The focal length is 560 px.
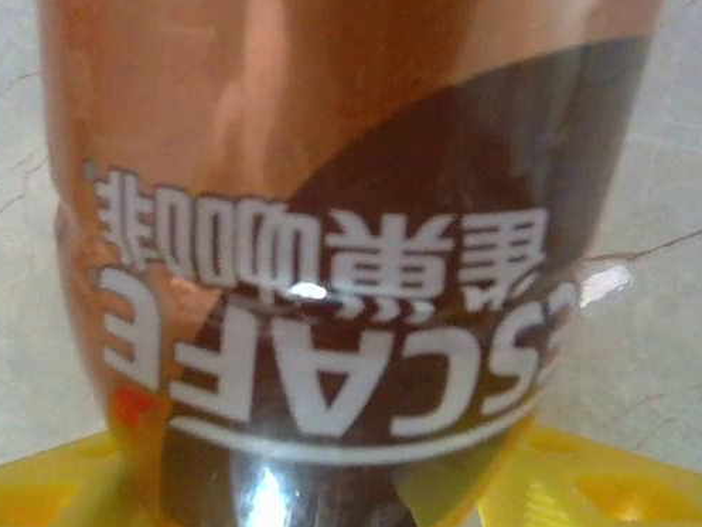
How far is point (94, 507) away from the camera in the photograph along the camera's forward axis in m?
0.063

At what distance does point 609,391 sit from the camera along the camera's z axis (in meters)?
0.098

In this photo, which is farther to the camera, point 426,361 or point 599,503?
point 599,503

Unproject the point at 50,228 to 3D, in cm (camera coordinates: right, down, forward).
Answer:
(-5.5, -0.6, 9.8)

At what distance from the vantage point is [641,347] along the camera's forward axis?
96 millimetres

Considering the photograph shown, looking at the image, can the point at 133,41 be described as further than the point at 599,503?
No

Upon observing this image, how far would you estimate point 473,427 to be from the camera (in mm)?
53

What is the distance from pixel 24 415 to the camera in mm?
108

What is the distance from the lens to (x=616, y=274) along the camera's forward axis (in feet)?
0.306

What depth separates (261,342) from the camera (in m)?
0.045

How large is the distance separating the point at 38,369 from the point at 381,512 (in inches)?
3.23

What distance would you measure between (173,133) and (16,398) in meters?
0.091

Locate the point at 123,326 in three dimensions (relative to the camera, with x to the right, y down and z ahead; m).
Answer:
(-0.020, 0.005, 0.047)

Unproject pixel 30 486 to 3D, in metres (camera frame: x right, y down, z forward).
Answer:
(-0.040, 0.028, 0.068)

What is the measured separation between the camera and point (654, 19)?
0.261ft

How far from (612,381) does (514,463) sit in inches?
1.27

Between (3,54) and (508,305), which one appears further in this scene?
(3,54)

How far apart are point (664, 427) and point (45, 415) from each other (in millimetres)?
114

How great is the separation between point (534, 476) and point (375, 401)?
3.5 centimetres

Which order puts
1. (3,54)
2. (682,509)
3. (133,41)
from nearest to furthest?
(133,41), (682,509), (3,54)

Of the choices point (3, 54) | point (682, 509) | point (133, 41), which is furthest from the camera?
point (3, 54)

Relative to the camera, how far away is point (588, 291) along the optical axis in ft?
0.309

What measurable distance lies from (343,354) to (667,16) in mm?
75
